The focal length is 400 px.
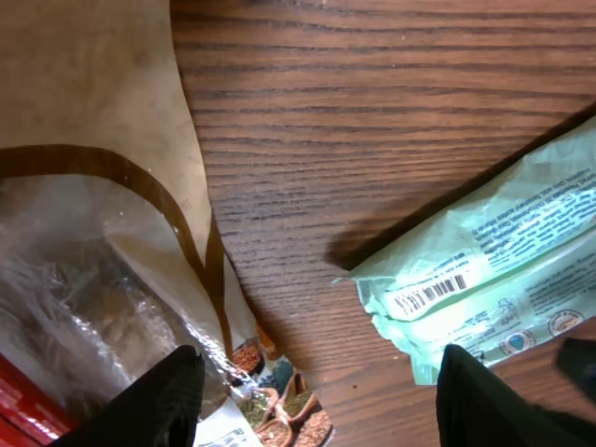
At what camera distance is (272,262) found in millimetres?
138

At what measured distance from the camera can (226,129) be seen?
111mm

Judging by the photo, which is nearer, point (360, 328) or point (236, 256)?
point (236, 256)

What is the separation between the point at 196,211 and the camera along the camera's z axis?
0.386ft

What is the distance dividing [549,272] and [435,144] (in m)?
0.061

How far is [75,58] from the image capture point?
96 mm

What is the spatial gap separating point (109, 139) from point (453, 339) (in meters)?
0.131

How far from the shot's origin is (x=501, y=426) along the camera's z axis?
0.061 metres

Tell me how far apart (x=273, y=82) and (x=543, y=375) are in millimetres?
210

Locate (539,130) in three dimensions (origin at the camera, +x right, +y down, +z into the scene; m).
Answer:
(0.079, -0.030, 0.128)

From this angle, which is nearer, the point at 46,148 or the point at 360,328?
the point at 46,148

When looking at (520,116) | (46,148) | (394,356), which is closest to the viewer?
(46,148)

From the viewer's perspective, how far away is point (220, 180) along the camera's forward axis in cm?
11.9

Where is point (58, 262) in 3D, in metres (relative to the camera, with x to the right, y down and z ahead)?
(-0.060, 0.010, 0.103)

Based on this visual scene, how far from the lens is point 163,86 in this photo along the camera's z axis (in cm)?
10.2

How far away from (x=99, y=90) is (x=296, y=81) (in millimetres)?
49

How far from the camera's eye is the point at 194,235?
12.0cm

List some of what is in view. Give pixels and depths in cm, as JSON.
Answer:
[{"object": "brown bag", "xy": [54, 224], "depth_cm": 10.0}]
